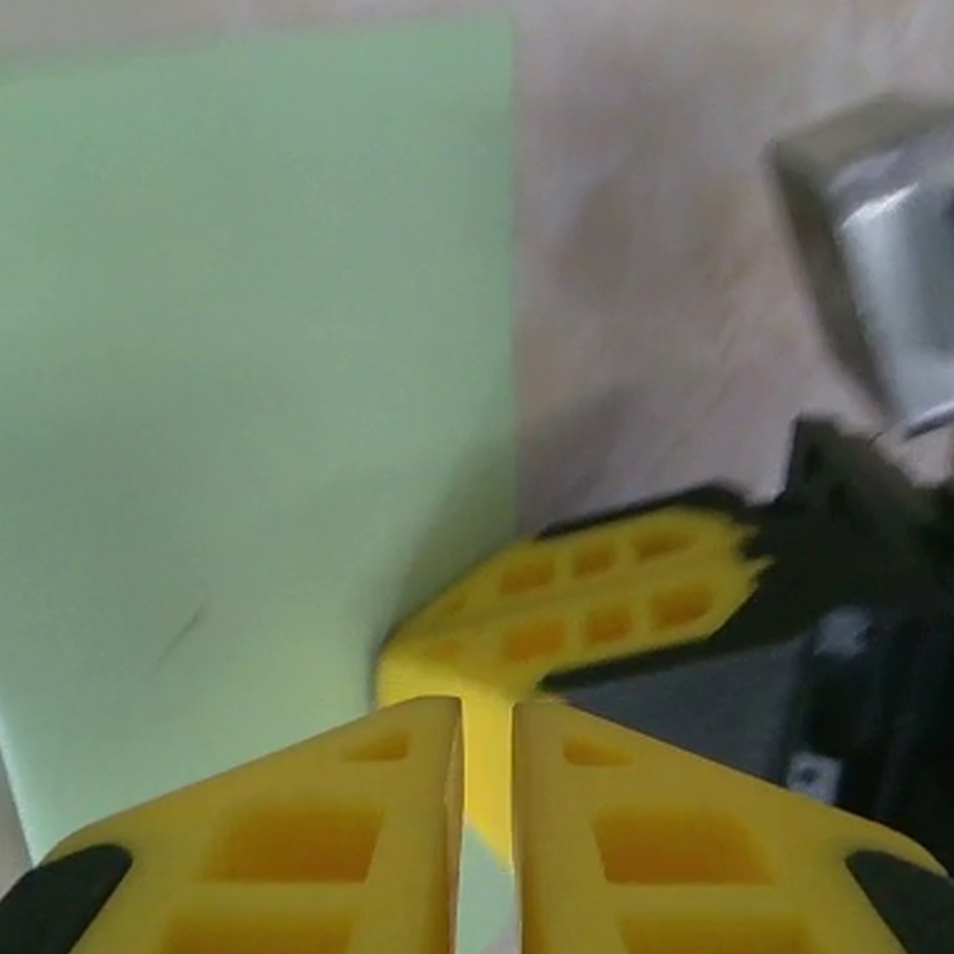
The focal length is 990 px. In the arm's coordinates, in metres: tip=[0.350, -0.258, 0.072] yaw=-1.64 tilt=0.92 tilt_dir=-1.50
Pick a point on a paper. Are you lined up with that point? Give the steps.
Paper: pixel (188, 295)
Where the gripper would land, going straight down: (151, 569)
Gap right in the picture ≈ 0.009 m
Gap up in the picture ≈ 0.035 m
Picture right, in the arm's axes = (cos(yaw), sin(yaw)) = (cos(-1.64), sin(-1.64)) = (-0.069, -0.998)
Picture up, in the arm's axes = (-sin(yaw), cos(yaw)) = (0.998, -0.069)
Move = gap right · picture right + gap up · picture up = 0.009 · (-0.069, -0.998) + 0.035 · (0.998, -0.069) = (0.034, -0.011) m
New position = tip + move = (0.350, -0.258) + (0.034, -0.011) = (0.384, -0.269) m
Length of the move = √(0.034² + (-0.011)²) = 0.036 m
Lined up (within 0.02 m)? 0.036 ≥ 0.02, so no
